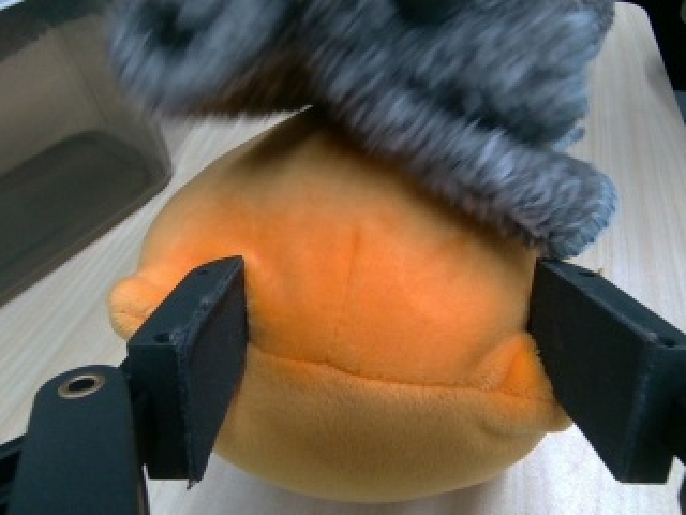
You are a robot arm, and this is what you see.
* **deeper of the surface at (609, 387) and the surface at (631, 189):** the surface at (631, 189)
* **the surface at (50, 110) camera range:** 21.7 cm
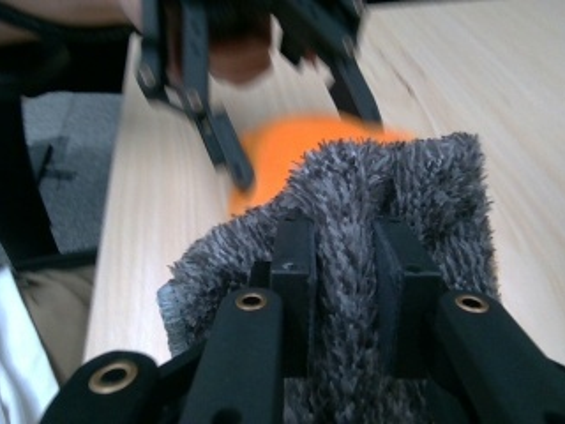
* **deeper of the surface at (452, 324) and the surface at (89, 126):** the surface at (89, 126)
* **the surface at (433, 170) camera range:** 8.4 cm
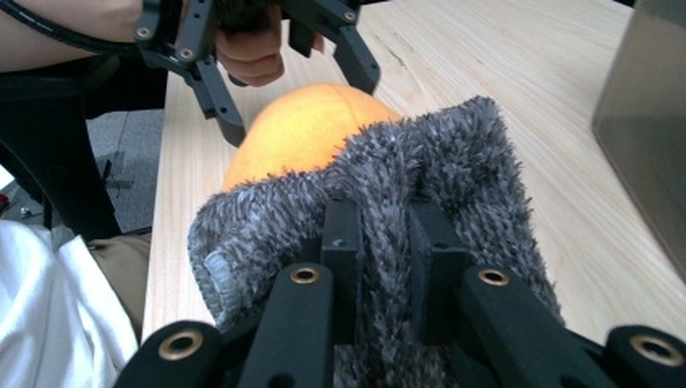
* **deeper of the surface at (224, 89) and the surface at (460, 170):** the surface at (224, 89)
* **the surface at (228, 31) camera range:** 22.6 cm
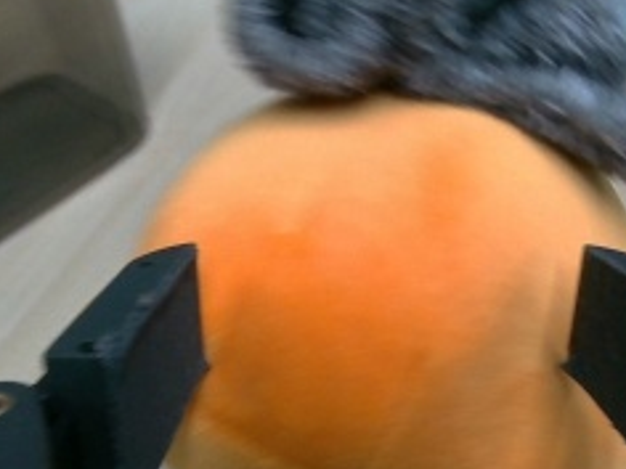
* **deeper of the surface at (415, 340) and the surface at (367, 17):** the surface at (367, 17)
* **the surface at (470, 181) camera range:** 11.9 cm
